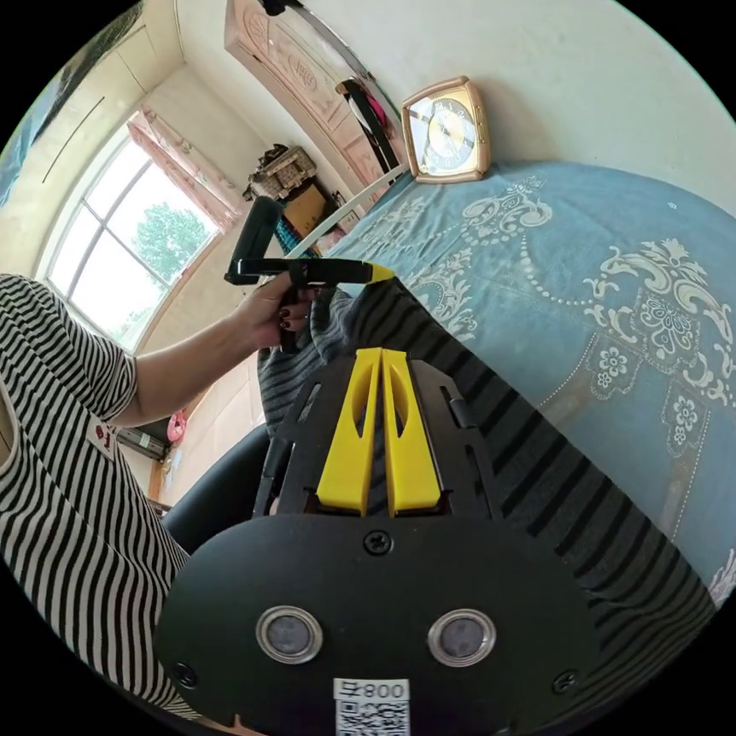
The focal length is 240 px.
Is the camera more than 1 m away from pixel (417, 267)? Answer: No
